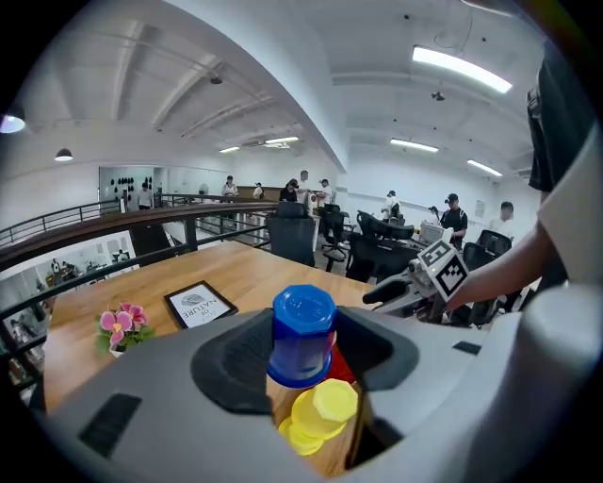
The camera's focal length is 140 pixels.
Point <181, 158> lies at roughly 3.7 metres from the camera.
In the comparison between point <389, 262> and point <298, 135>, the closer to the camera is point <389, 262>.
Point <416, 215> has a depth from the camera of 3.7 metres.
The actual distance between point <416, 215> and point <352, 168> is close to 2.5 metres.
